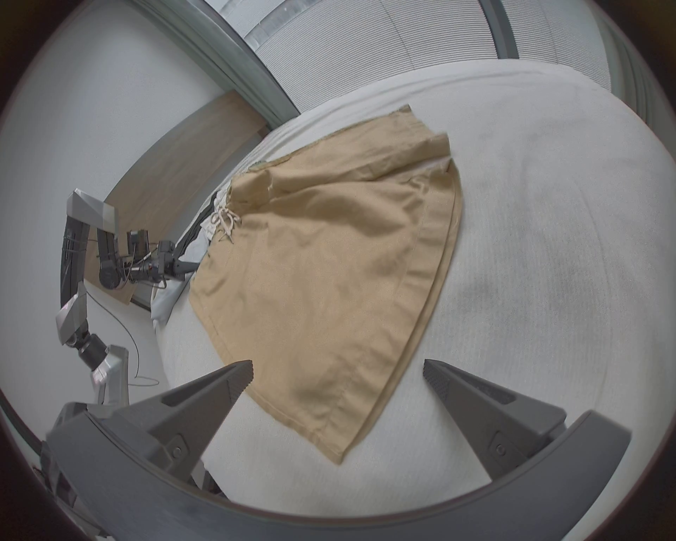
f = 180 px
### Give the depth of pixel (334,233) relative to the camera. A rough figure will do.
about 18 cm

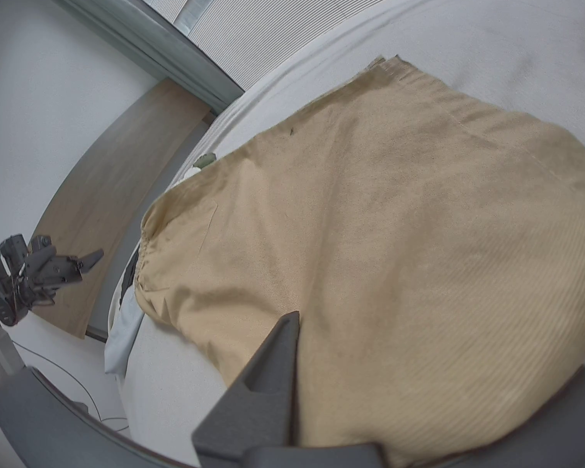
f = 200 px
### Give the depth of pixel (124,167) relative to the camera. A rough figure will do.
about 79 cm

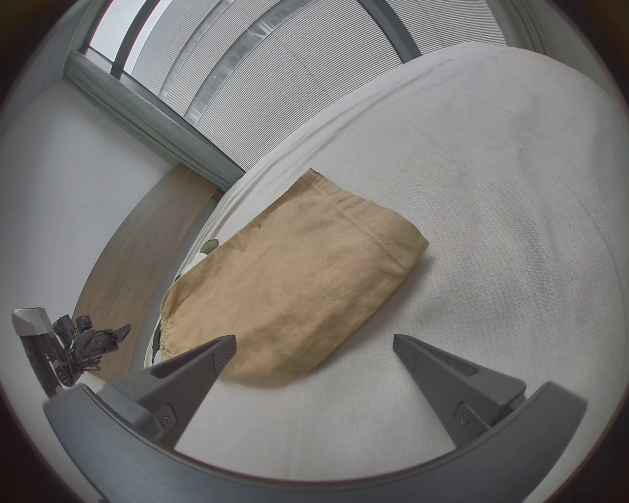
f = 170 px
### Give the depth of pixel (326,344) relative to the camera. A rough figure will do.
about 10 cm

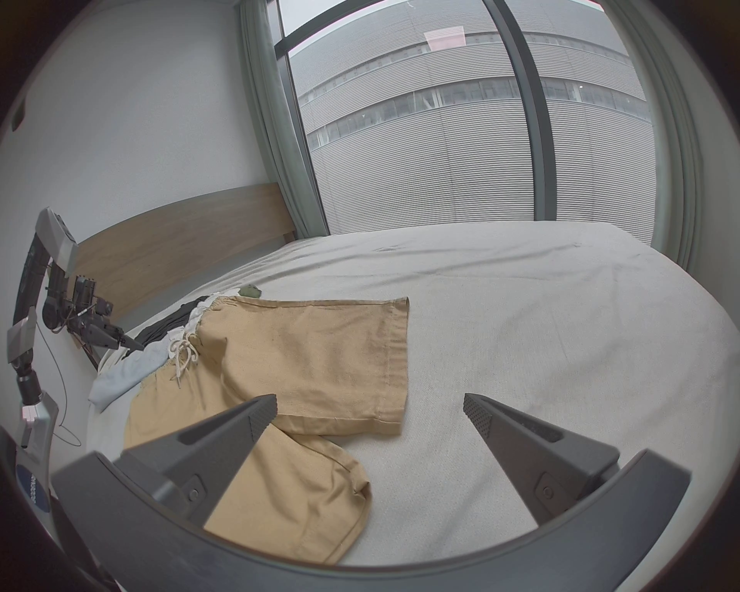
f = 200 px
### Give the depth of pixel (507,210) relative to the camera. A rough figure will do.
about 83 cm

